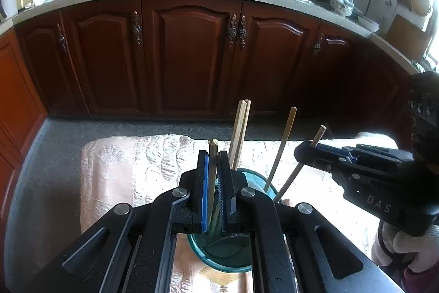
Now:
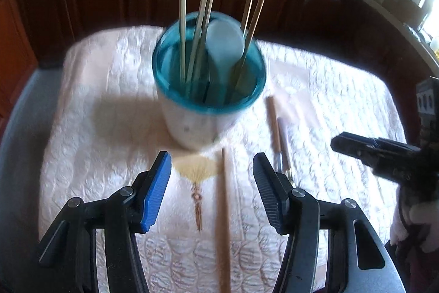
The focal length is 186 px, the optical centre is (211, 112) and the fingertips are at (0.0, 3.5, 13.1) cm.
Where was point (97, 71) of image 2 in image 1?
[121, 191]
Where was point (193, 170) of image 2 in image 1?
[220, 277]
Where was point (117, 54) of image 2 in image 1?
[138, 173]
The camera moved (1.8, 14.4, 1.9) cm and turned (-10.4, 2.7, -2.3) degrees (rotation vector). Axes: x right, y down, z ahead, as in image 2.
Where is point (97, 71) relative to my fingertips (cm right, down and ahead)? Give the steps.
Same point in image 1: (121, 191)
Lens distortion: too large to triangulate
Depth by eye ≈ 25.9 cm
Right of the camera ≈ -18.6 cm
Down from the camera ≈ -6.7 cm
Offset = (right, down, depth) - fingertips = (-18.6, -6.7, 25.9) - (0.0, 3.5, 13.1) = (-18.6, -10.2, 12.8) cm
Between the fingers? no
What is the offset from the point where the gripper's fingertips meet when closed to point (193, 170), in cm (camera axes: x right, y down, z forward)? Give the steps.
Same point in image 1: (220, 277)
Lens distortion: too large to triangulate
Depth by eye ≈ 23.2 cm
Right of the camera ≈ -2.3 cm
Down from the camera ≈ 7.4 cm
Offset = (right, down, depth) - fingertips = (-2.3, 7.4, 23.2) - (0.0, 3.5, 13.1) = (-2.3, 3.9, 10.1) cm
Between the fingers? no
